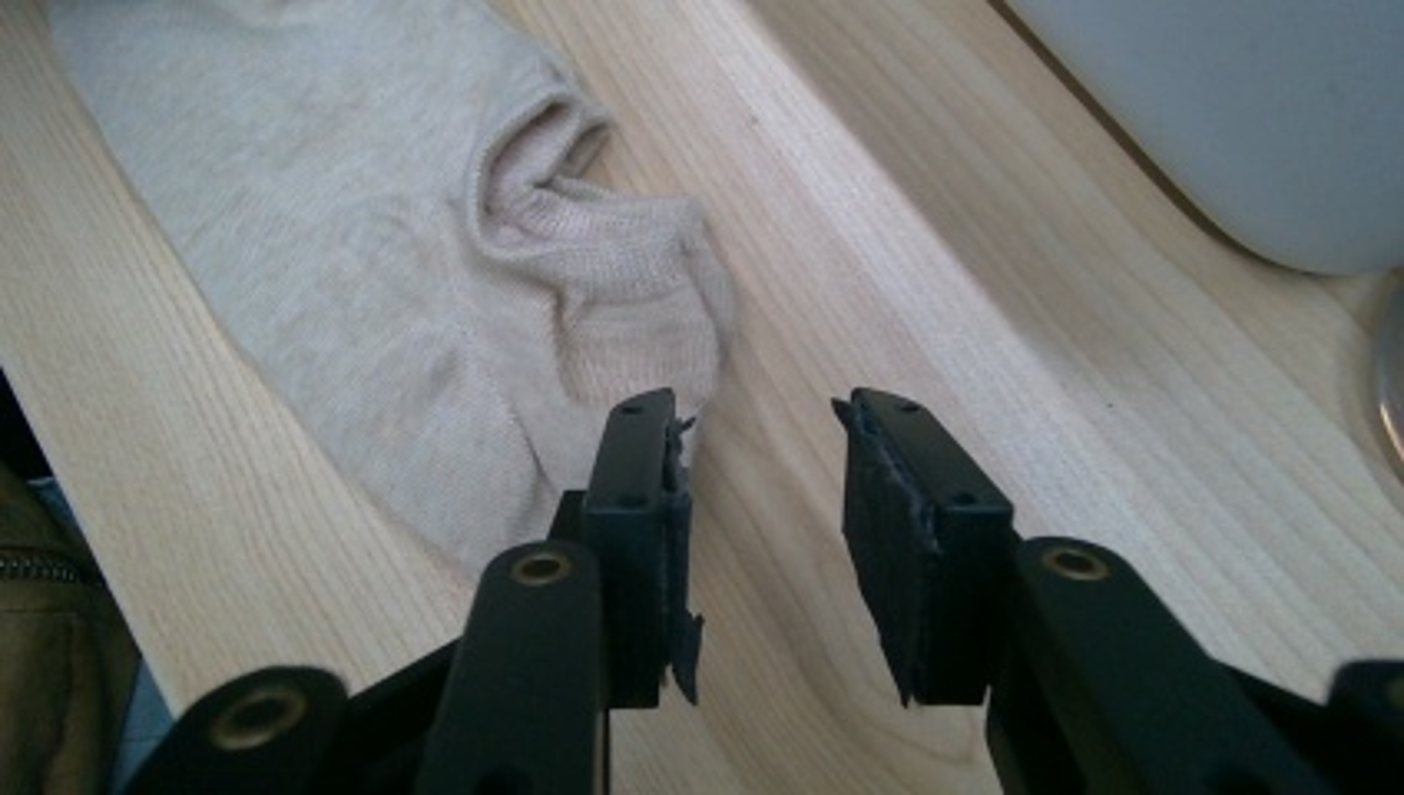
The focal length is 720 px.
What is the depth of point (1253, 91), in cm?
11.8
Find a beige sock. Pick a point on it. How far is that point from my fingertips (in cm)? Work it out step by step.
Where the fingertips would meet: pixel (757, 439), depth ~ 11.2 cm
Beige sock: pixel (455, 296), depth ~ 14.9 cm
Forward = object depth - fingertip depth = 14.9 - 11.2 = 3.7 cm
Right of the fingertips ~ -6.0 cm
Down from the fingertips ~ -2.7 cm
Distance = sqrt(forward**2 + right**2 + down**2) = sqrt(3.7**2 + (-6.0)**2 + (-2.7)**2) = 7.5 cm
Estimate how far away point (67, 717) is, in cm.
19.4
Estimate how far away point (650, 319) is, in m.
0.147
